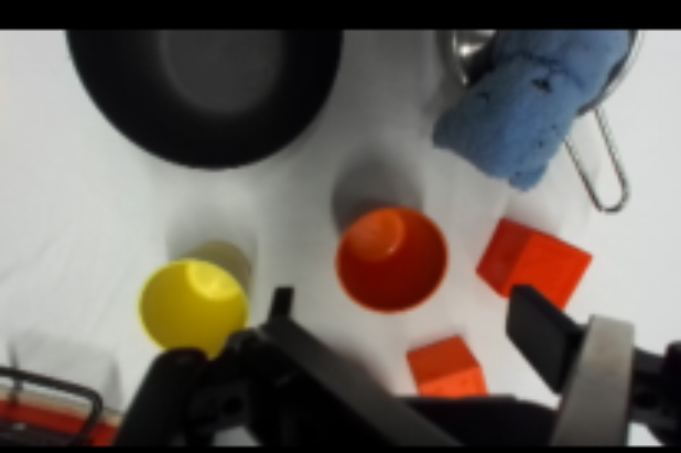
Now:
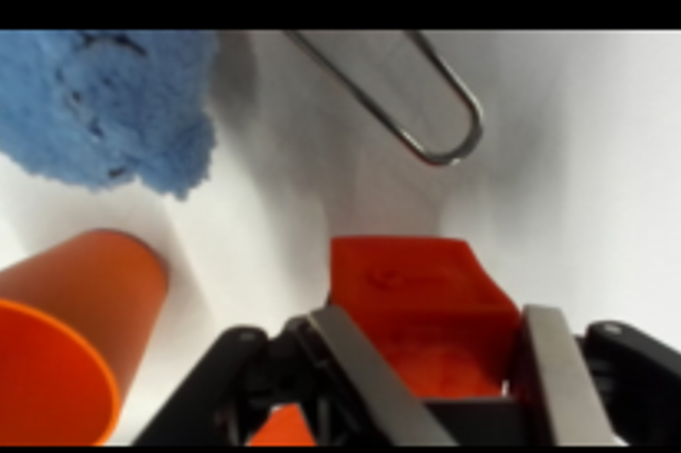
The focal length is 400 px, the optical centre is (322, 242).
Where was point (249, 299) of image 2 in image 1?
hidden
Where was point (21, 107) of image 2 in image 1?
[511, 143]
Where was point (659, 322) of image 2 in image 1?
[652, 334]
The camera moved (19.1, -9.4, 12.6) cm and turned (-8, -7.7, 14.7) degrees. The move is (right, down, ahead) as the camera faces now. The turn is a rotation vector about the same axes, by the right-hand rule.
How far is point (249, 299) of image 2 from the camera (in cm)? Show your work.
Match in image 1: hidden, so can't triangulate
Estimated depth ≈ 21.2 cm
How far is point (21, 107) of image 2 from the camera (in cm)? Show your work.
Match in image 1: (511, 143)
Lens distortion: small
With the camera's turn undone = (511, 143) rotated by (8, 7.7, -14.7) degrees = (550, 12)
Shift in x = 550 − 21 = 529 px
Pixels from centre = 550 − 322 = 228 px
Depth = (focal length × move right − pixels from centre × move ahead) ÷ shift = (400 × 19.1 − 228 × 12.6) ÷ 529 = (7640 − 2872.8) ÷ 529 = 4767.2 ÷ 529 = 9.0 cm
